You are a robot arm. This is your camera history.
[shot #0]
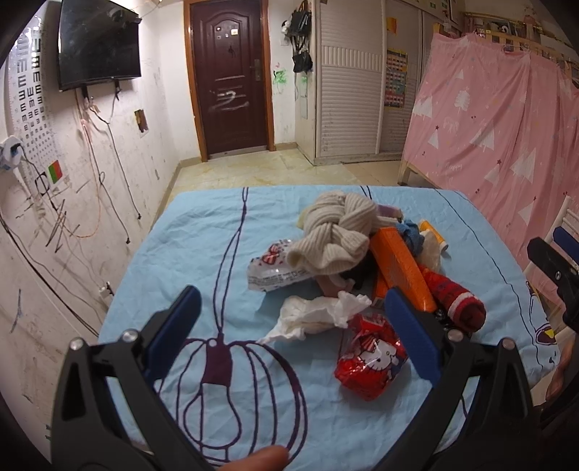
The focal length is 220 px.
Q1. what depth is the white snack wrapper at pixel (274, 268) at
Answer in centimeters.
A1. 19.3

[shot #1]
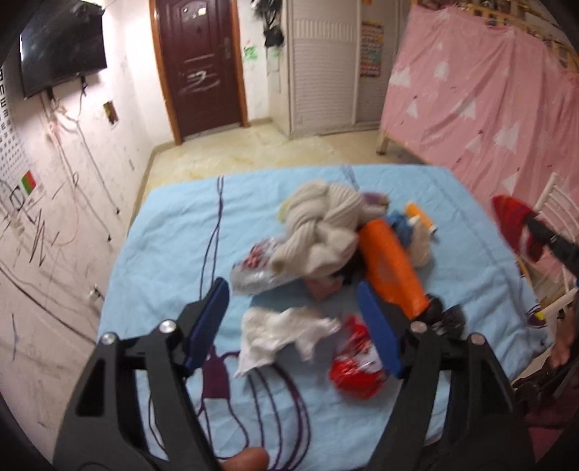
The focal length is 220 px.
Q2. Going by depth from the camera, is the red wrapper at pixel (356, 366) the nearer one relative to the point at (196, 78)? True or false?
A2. True

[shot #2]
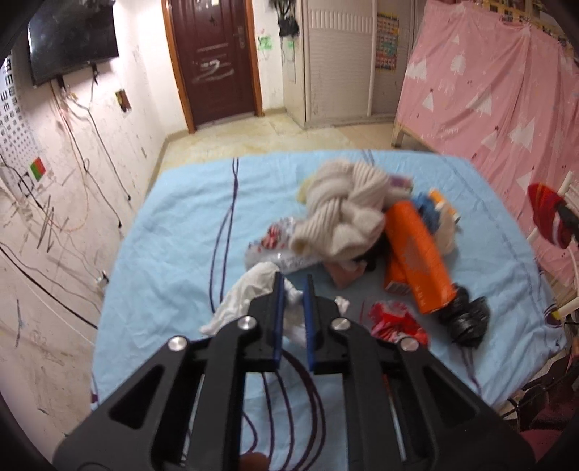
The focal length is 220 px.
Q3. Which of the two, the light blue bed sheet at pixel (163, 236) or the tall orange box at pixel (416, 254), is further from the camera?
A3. light blue bed sheet

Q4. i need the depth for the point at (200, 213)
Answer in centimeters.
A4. 25.3

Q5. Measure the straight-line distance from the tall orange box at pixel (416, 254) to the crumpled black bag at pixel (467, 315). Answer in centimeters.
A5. 6.8

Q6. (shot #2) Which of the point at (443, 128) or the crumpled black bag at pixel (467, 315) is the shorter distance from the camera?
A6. crumpled black bag at pixel (467, 315)

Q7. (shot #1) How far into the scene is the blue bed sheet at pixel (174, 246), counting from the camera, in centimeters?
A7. 24.6

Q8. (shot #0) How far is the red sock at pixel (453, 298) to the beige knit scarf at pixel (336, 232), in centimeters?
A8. 11.7

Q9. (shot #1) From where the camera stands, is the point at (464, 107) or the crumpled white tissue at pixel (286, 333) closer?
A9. crumpled white tissue at pixel (286, 333)

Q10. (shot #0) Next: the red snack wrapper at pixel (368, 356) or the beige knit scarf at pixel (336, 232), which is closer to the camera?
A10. red snack wrapper

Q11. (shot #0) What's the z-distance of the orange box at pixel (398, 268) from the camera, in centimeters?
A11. 17.4

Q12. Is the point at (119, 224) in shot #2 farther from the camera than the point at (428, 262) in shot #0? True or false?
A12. True

